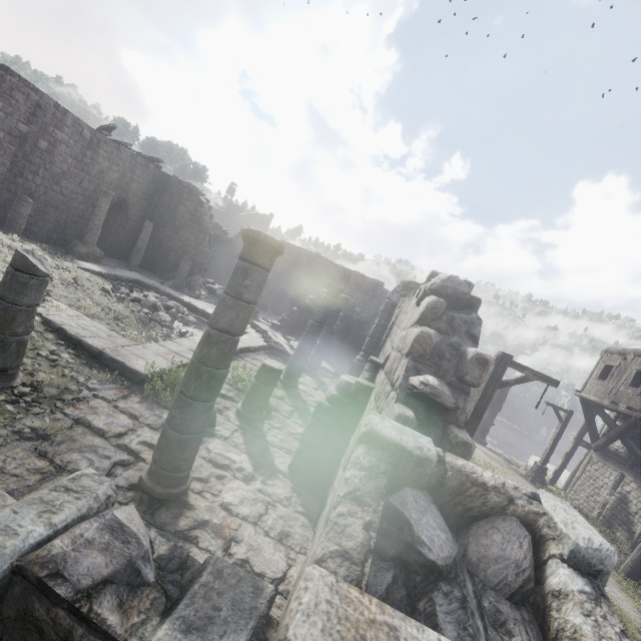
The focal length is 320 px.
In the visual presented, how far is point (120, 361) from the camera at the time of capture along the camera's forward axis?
7.29 meters

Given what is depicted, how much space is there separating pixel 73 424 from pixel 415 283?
45.7 ft

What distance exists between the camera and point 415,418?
303cm

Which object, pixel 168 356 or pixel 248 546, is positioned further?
pixel 168 356

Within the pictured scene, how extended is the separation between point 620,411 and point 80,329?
71.0 ft

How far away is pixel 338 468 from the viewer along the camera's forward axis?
577cm

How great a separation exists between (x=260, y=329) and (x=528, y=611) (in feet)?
49.7

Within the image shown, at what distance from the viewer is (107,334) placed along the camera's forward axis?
8258mm

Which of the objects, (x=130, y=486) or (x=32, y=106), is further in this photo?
(x=32, y=106)

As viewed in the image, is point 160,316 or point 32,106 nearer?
point 160,316

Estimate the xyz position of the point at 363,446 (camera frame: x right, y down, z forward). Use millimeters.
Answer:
(265, 781, 1992)

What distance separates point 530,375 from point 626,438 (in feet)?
43.8

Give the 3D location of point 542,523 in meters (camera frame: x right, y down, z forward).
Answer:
(1.28, 1.17, 1.85)

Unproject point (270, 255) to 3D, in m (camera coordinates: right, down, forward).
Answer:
(-0.68, -0.89, 4.41)

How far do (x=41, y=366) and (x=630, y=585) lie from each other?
16.9 meters

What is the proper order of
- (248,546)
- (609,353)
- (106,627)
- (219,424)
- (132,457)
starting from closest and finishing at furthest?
(106,627)
(248,546)
(132,457)
(219,424)
(609,353)

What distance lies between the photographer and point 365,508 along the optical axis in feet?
5.34

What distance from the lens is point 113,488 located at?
221 cm

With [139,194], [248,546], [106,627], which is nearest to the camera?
[106,627]

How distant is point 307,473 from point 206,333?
3.92m

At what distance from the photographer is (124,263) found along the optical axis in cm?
2155

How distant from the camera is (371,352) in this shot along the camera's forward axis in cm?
1488

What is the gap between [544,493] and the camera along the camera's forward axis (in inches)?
80.4
